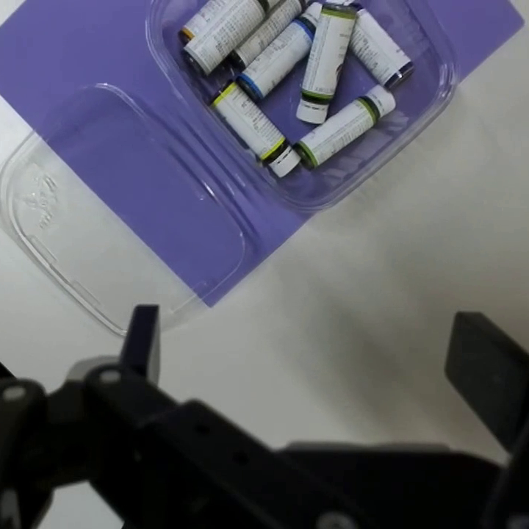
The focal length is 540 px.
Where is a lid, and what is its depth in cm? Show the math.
Location: (146, 245)
Edge pixels: (39, 127), (219, 296)
Span in the image = √((219 - 39)² + (296 - 127)²) = 247 px
True span ≈ 19.0 cm
Distance from the camera = focal length · true span / span in the image = 540 · 19.0 / 247 = 41.5 cm
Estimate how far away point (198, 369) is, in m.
0.450
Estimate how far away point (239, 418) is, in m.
0.462
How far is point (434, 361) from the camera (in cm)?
46.3
